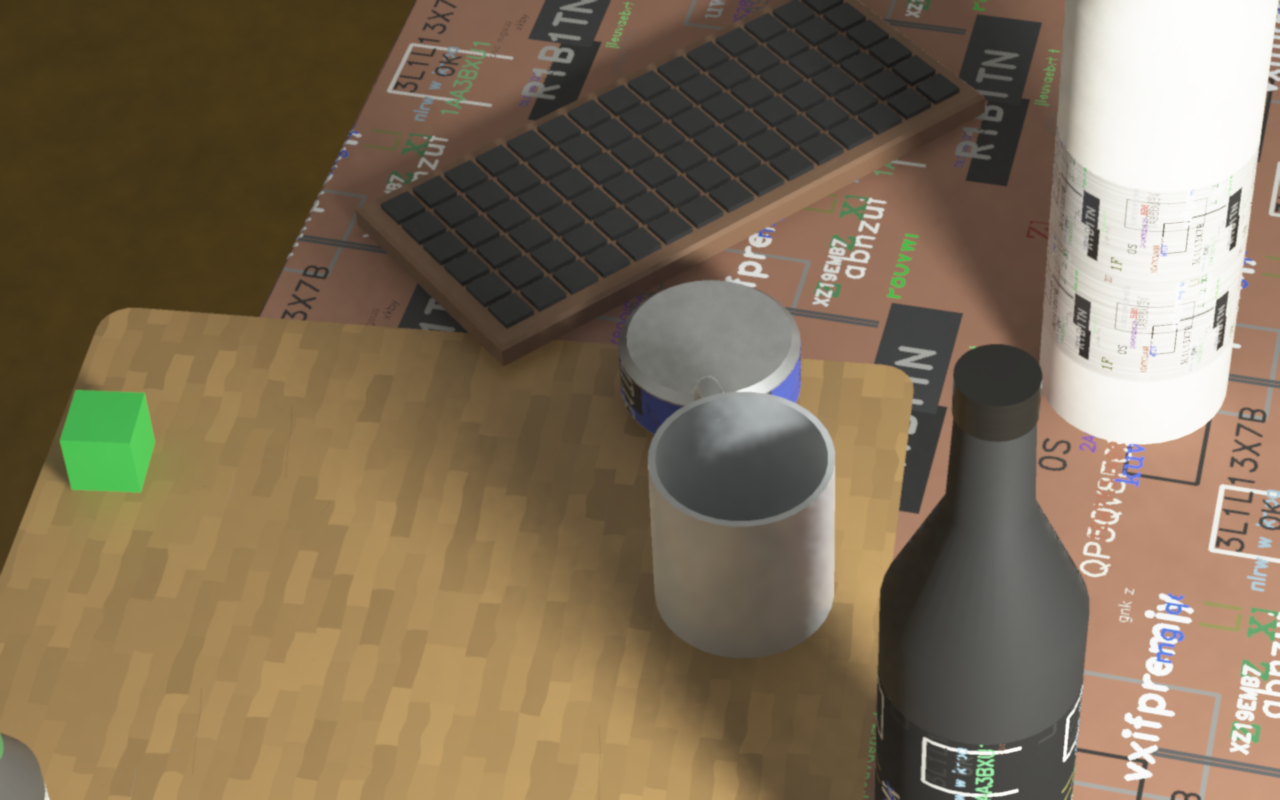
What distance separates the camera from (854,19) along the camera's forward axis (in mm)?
1650

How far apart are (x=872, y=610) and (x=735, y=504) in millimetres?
80

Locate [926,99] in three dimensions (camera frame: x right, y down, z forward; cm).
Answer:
(14.7, -15.4, 160.6)

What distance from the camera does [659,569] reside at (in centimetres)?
136.1

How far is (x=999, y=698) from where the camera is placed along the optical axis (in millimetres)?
1118

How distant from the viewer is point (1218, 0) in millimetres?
1279

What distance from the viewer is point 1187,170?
1.330 meters

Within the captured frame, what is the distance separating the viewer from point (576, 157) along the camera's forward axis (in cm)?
158.0

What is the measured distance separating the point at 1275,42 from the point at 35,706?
737 millimetres

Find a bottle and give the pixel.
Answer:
(983, 614)

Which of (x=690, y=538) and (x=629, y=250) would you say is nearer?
(x=690, y=538)

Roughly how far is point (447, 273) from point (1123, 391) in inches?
13.17

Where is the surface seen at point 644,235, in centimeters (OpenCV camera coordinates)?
(0.2, -8.1, 153.6)

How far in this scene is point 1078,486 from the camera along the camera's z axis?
4.692 feet

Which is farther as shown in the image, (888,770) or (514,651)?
(514,651)

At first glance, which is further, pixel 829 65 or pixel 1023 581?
pixel 829 65

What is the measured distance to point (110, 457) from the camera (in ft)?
4.706

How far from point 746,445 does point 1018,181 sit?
0.912 ft

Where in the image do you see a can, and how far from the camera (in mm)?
[705, 344], 1454 mm
